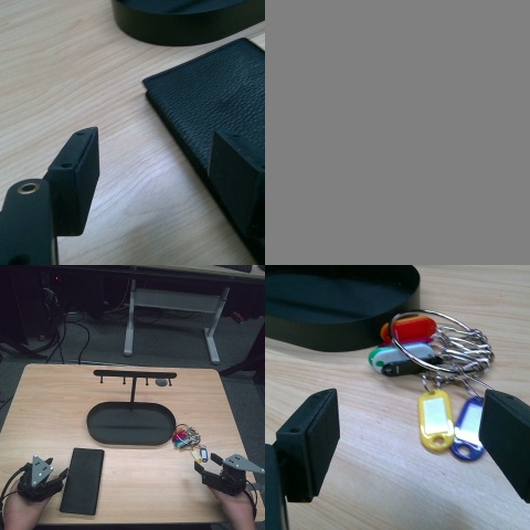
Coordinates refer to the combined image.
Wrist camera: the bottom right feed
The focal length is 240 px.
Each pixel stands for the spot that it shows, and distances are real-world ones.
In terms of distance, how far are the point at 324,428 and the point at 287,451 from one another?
16 mm

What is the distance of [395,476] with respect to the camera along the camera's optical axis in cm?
13.8

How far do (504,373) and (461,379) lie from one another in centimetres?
3.9

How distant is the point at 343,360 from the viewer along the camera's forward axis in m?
0.212

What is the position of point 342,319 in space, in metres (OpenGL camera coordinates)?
(-0.059, 0.084, -0.257)

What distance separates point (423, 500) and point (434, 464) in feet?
0.073

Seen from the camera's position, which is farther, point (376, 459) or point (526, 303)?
point (526, 303)

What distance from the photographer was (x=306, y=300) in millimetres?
296

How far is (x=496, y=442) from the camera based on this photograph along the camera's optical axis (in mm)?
89

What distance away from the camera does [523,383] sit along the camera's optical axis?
0.181 m

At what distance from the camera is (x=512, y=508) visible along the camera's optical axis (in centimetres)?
12.3

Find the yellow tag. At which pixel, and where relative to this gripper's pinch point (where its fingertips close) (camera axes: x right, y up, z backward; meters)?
(435, 416), offset (0.019, -0.006, -0.045)

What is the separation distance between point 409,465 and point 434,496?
2.2cm

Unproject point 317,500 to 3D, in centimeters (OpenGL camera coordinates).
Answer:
(-4.4, -5.7, -13.1)

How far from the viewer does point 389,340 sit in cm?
21.4

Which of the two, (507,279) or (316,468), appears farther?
(507,279)

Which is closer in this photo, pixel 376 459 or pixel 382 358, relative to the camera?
pixel 376 459

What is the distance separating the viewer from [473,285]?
0.294 metres
